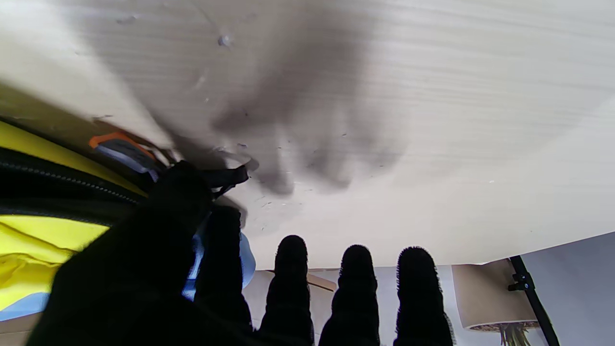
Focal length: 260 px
In this image, the depth of the point at 466,218 is roughly 11 in.
The estimated distance from the point at 347,288 to the point at 39,91 is 6 in.
Of the point at 73,113 and the point at 590,142, the lower depth value goes to the point at 73,113.
The depth of the point at 429,216 minus the depth of the point at 348,315 comes out to 6 in.
The distance between the lens and the point at 39,91 is 4 in.
Relative to the camera, the point at 347,288 sits at a depth of 4 in.
